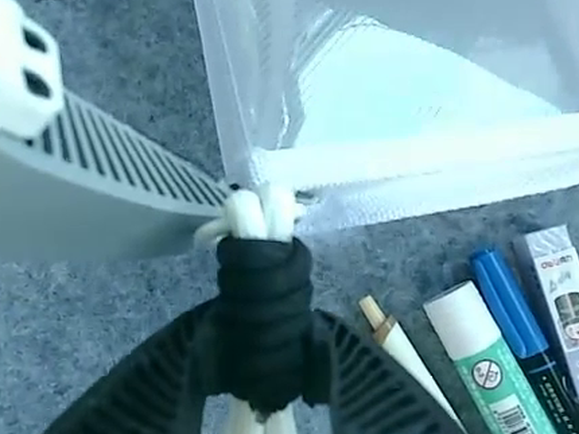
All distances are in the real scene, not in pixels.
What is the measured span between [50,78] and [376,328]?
0.161 meters

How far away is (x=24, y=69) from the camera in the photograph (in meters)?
0.077

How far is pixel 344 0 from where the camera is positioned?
0.789 feet

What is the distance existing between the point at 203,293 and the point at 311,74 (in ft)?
0.302

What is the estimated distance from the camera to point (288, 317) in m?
0.115

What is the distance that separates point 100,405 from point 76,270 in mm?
138

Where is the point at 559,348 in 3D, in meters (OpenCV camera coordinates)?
(0.095, 0.046, 0.213)

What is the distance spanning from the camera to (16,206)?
82 mm

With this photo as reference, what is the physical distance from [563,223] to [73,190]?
7.88 inches

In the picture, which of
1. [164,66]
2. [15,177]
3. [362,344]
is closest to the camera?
[15,177]

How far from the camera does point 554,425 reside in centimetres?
20.8

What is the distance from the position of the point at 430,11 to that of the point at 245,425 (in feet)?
0.596

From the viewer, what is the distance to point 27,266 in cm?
22.2

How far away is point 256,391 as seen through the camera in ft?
0.381

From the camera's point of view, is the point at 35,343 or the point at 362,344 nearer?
the point at 362,344

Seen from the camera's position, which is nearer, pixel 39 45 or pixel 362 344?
pixel 39 45

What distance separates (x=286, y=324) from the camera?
115 mm

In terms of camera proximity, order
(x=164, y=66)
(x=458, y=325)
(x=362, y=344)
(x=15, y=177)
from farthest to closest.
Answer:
(x=164, y=66) > (x=458, y=325) > (x=362, y=344) > (x=15, y=177)

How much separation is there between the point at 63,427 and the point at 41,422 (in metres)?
0.143

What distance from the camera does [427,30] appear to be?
237 millimetres

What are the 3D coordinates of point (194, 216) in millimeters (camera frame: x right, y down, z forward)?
(-18, 0, 112)

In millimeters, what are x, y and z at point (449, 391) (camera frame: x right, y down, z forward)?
(58, 63, 222)
